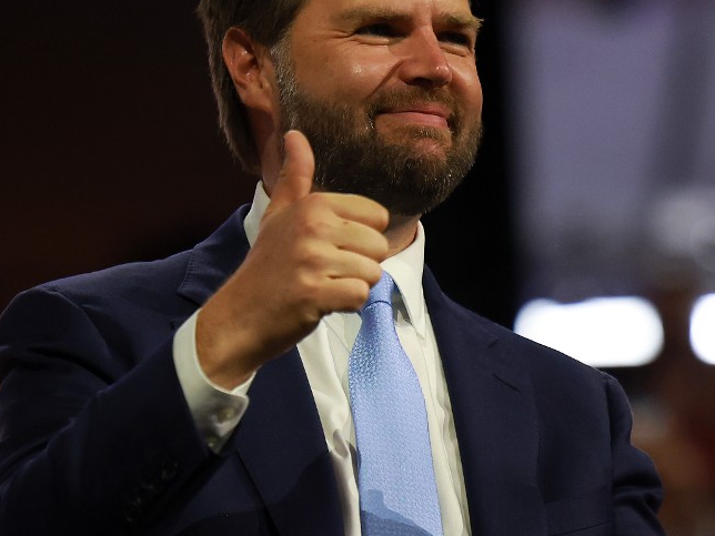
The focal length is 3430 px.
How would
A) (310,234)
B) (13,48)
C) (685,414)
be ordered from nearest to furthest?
(310,234)
(685,414)
(13,48)

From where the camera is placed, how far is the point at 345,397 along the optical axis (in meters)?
3.58

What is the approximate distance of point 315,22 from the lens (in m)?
3.71

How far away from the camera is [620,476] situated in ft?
12.5

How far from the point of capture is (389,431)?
136 inches

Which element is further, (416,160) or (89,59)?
(89,59)

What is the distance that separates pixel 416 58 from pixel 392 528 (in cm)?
53

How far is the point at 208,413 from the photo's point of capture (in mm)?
2912

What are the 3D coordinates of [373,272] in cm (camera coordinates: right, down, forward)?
(1, 0, 283)

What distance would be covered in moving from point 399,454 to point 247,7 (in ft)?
2.26

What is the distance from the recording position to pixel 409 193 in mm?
3625

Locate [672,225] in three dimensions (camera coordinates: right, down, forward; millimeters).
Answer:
(2442, -327, 26603)

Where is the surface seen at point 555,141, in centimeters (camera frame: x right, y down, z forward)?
(143, -91, 2475)

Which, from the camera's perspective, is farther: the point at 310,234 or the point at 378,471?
the point at 378,471

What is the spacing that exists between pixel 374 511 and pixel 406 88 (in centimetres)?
49

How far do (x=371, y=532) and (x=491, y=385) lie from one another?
406 mm

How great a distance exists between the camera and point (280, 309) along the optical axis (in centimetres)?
281

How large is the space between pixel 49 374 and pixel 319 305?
0.61 metres

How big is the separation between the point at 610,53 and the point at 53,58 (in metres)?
6.53

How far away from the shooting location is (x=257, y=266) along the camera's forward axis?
2881 mm

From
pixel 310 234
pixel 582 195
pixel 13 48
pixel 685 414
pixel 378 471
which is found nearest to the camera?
pixel 310 234

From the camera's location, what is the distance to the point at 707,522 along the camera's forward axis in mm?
10007
